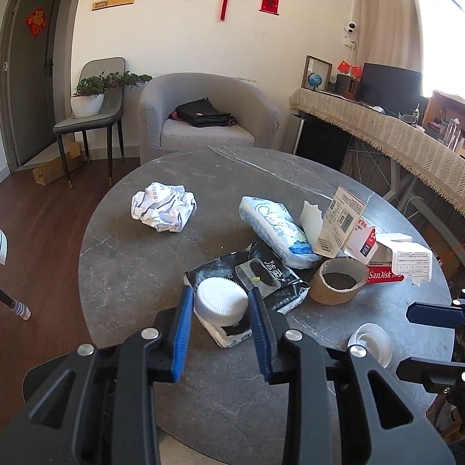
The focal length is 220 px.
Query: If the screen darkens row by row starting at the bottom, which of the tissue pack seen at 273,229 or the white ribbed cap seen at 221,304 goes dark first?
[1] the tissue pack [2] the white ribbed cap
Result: [2]
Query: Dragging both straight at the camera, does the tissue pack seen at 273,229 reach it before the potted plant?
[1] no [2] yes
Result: [2]
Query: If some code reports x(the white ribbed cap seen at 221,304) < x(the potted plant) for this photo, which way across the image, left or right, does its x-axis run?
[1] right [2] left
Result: [2]
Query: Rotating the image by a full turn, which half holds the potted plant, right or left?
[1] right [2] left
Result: [2]
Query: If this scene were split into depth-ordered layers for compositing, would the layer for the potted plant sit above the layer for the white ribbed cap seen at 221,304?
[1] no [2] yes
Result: [1]
